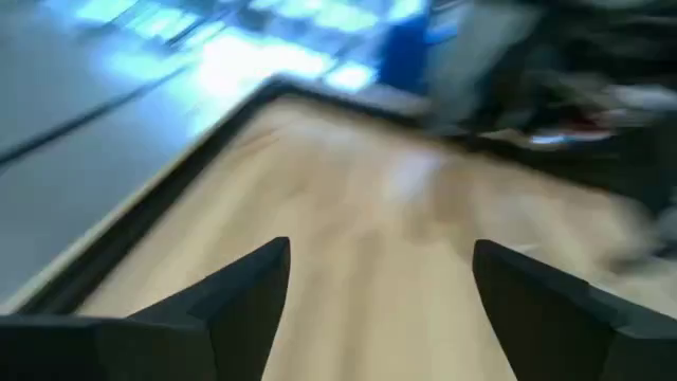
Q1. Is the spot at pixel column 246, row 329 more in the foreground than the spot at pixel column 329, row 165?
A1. Yes

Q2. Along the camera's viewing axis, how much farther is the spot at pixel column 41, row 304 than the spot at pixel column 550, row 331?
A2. Approx. 0.145 metres

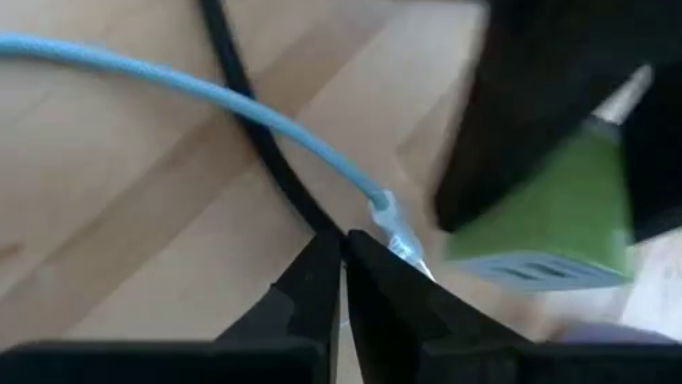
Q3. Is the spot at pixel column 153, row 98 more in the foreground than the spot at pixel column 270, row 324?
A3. No

